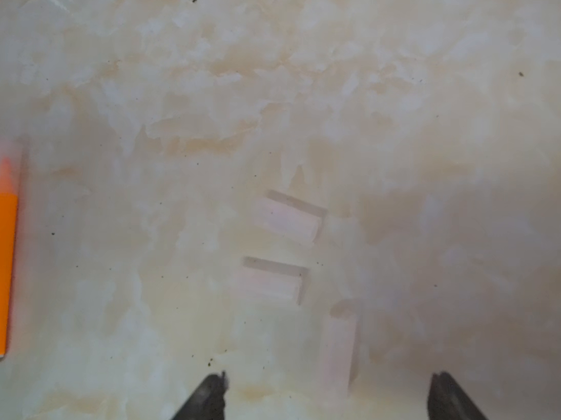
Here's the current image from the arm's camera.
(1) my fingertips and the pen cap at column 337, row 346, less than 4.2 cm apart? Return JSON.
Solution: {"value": false}
